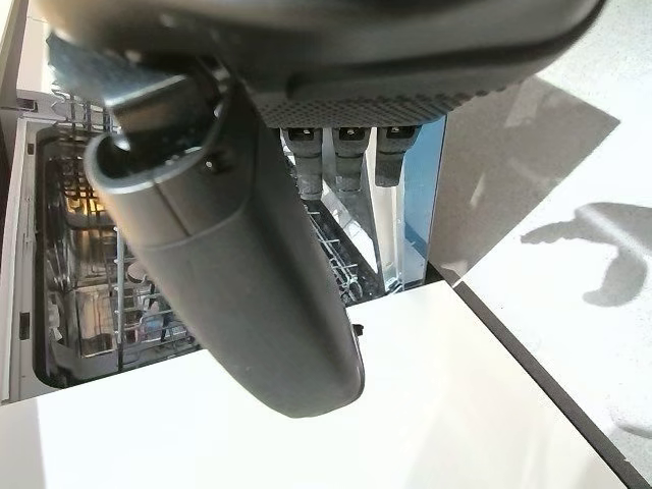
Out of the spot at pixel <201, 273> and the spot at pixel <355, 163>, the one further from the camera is the spot at pixel <355, 163>.
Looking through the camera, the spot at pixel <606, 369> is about sixty-two centimetres away.
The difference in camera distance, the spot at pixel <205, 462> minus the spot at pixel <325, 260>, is twenty-two centimetres.
